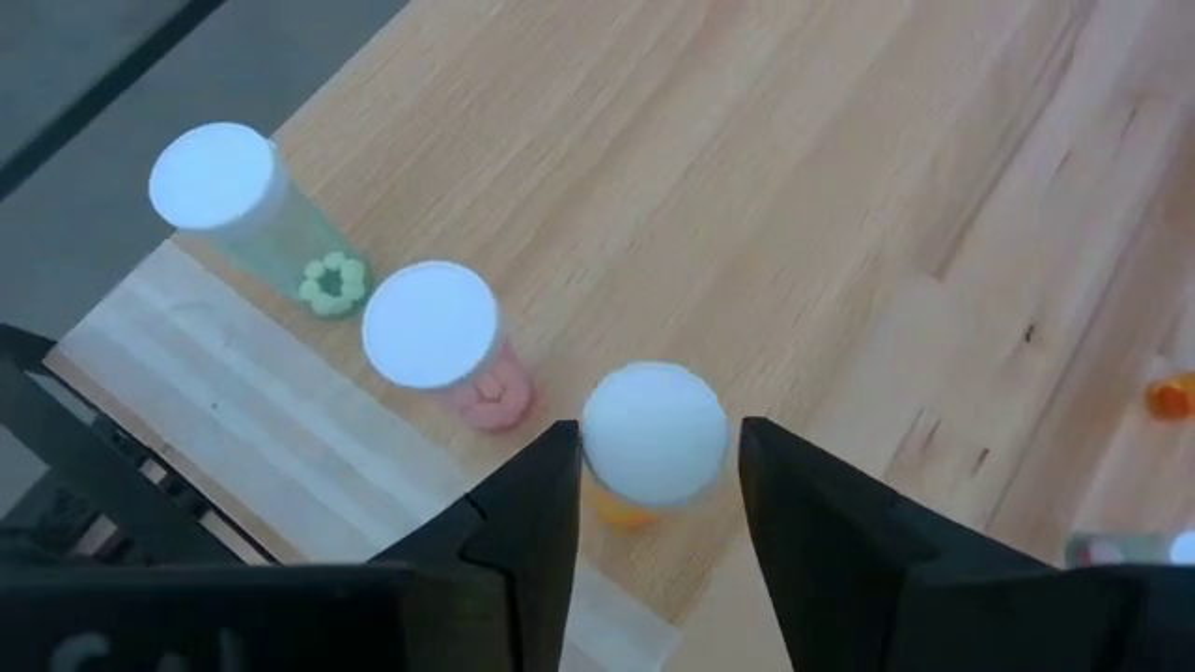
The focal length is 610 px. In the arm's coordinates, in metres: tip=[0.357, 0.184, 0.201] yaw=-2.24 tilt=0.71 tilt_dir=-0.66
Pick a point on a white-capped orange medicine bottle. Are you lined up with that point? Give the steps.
White-capped orange medicine bottle: pixel (650, 443)
Going straight down, the gripper lands at: (659, 446)
Error right in the image: about -0.002 m
Error up in the image: about -0.001 m
Image right, in the arm's axes = (cos(yaw), sin(yaw)) = (cos(-2.24), sin(-2.24)) = (-0.620, -0.784)
Image up, in the arm's axes = (-sin(yaw), cos(yaw)) = (0.784, -0.620)
Move = error right * image right + error up * image up = -0.002 * (-0.620, -0.784) + (-0.001) * (0.784, -0.620) = (0.000, 0.002) m
Goal = tip + move = (0.357, 0.184) + (0.000, 0.002) = (0.357, 0.186) m
Length of the move = sqrt(0.000^2 + 0.002^2) = 0.002 m
Lined up (within 0.02 m)? 0.002 < 0.02, so yes
